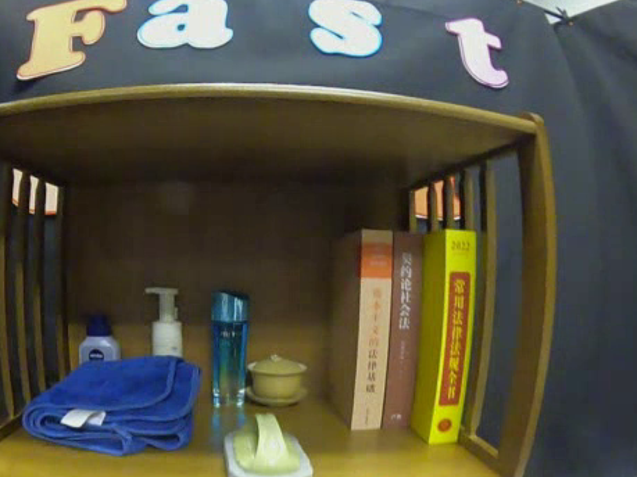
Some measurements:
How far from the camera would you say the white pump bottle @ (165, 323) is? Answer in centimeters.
~63.1 cm
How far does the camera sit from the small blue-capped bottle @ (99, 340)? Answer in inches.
~23.9 in
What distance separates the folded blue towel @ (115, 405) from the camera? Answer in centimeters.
~42.6 cm
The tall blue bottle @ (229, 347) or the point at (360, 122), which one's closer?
The point at (360, 122)
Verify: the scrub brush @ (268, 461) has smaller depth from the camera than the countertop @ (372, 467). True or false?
True
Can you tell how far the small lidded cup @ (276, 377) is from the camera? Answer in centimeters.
~60.3 cm
